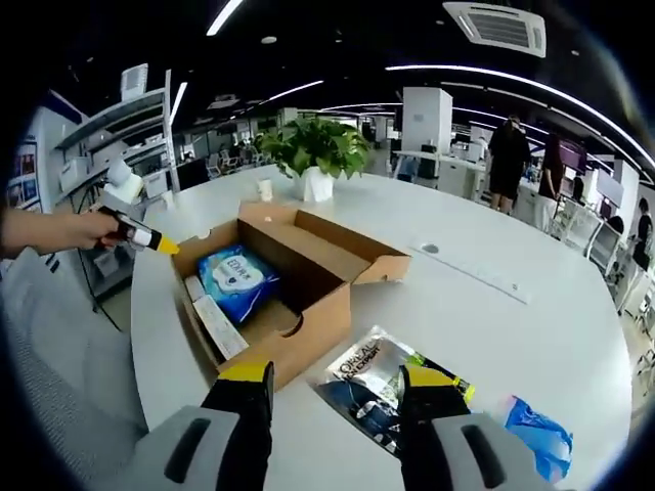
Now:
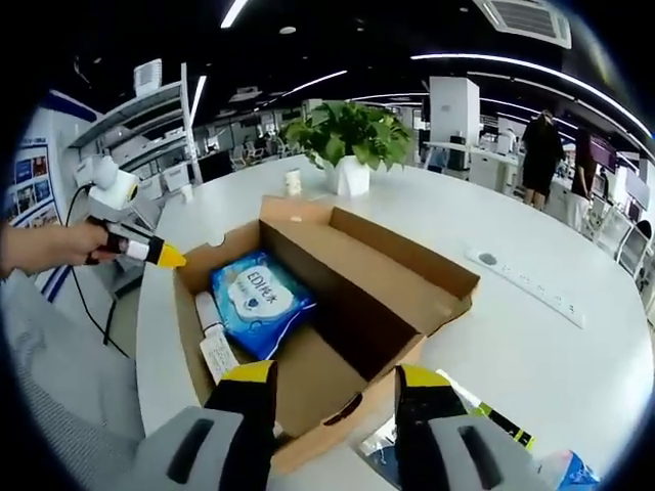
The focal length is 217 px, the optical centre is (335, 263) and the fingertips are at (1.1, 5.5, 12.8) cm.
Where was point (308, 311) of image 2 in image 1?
[274, 284]
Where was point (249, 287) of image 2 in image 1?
[229, 270]
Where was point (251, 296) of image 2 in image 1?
[230, 275]
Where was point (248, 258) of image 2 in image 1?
[228, 249]
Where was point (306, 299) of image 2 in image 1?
[272, 275]
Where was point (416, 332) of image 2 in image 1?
[342, 282]
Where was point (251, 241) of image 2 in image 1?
[231, 236]
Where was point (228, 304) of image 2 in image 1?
[212, 283]
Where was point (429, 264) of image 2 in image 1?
[371, 250]
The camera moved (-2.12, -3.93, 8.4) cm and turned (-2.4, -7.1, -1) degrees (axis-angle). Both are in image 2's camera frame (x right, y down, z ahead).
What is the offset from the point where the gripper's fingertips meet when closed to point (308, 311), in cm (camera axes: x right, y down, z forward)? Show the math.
Same point in image 1: (274, 284)
Lens distortion: small
Corrected for the turn = (274, 284) rotated by (2.4, 7.1, 1) degrees = (302, 274)
Disparity in y = 274 - 311 = -37 px
Pixels from centre = 274 - 263 = 11 px
Depth = (focal length * move down - pixels from centre * move ahead) / disparity = (217 * (-3.93) - 11 * 8.4) / (-37) = (-852.81 - 92.4) / (-37) = -945.21 / (-37) = 25.5 cm
Right of the camera ≈ -3.2 cm
Down from the camera ≈ 5.8 cm
Offset = (right, down, depth) - fingertips = (-3.2, 5.8, 25.5) - (1.1, 5.5, 12.8) = (-4.3, 0.3, 12.7) cm
Is that point where the fingertips would close? no
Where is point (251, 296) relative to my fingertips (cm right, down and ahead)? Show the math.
Same point in image 1: (230, 275)
Lens distortion: small
Corrected for the turn = (230, 275) rotated by (2.4, 7.1, 1) degrees = (261, 264)
Disparity in y = 264 - 296 = -32 px
Pixels from centre = 264 - 263 = 1 px
Depth = (focal length * move down - pixels from centre * move ahead) / disparity = (217 * (-3.93) - 1 * 8.4) / (-32) = (-852.81 - 8.4) / (-32) = -861.21 / (-32) = 26.9 cm
Right of the camera ≈ -11.2 cm
Down from the camera ≈ 4.3 cm
Offset = (right, down, depth) - fingertips = (-11.2, 4.3, 26.9) - (1.1, 5.5, 12.8) = (-12.3, -1.2, 14.1) cm
Is that point where the fingertips would close? no
